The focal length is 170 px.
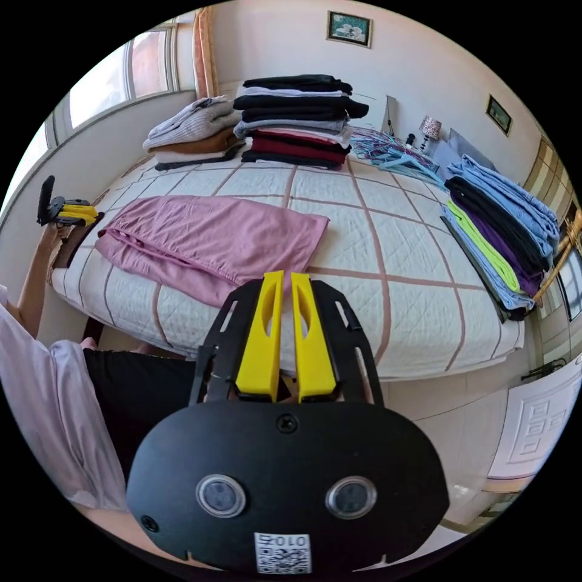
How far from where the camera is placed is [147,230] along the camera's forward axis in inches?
10.74

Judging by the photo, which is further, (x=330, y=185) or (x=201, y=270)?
(x=330, y=185)

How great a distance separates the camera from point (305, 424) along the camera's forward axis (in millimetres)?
45

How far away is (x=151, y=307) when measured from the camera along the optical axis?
9.42 inches

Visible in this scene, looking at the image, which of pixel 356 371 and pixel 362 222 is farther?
pixel 362 222

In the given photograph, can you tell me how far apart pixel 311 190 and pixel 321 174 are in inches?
4.74

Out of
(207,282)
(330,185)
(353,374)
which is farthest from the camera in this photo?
(330,185)

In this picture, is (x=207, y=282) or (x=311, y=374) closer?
(x=311, y=374)

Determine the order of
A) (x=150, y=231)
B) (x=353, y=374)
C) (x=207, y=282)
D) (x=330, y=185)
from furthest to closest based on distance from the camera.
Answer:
1. (x=330, y=185)
2. (x=150, y=231)
3. (x=207, y=282)
4. (x=353, y=374)

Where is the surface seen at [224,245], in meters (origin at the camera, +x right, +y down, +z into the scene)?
(-0.107, -0.085, 0.253)

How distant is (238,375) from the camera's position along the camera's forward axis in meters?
0.063

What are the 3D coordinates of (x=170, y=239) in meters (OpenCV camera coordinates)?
(-0.224, -0.110, 0.259)

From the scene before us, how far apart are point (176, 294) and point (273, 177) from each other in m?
0.397

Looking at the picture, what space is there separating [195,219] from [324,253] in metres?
0.255

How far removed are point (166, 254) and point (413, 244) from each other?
0.492m

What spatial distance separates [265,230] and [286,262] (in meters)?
0.074

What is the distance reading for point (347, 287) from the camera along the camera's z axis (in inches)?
9.92

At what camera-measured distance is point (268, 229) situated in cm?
27.0

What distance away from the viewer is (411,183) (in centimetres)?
48.2

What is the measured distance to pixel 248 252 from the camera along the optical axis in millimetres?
249

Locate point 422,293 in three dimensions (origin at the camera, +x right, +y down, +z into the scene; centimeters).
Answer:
(23.7, -1.0, 25.2)

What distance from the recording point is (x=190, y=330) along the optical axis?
0.245 m

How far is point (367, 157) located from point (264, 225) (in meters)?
0.697
